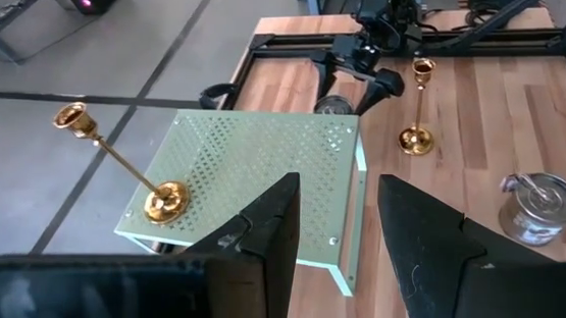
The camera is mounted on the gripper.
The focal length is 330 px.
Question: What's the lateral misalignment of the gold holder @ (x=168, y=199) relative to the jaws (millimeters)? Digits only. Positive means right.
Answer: -209

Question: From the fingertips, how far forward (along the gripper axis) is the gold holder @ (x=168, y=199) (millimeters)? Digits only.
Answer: 305

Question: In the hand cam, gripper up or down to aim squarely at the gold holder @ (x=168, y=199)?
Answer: down

